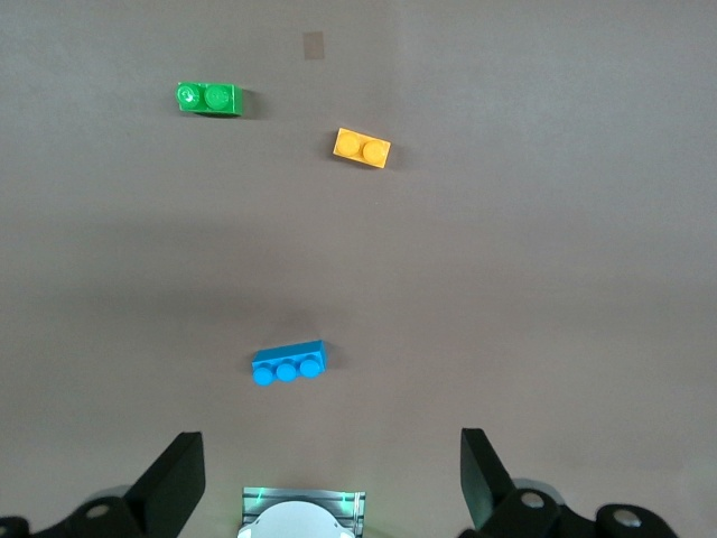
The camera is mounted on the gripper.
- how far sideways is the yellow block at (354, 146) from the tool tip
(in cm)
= right: 0.1
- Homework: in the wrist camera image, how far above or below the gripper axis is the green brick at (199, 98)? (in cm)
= up: 22.8
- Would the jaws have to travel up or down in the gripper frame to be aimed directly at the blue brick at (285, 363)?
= down
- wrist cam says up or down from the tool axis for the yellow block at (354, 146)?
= up
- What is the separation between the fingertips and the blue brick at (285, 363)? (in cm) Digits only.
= 43.7
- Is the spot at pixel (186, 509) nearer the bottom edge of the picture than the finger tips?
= yes
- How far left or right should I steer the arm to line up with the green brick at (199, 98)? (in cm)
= left: 17.0
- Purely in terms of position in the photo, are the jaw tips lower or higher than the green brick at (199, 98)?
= lower
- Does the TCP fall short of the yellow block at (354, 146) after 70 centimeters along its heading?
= no
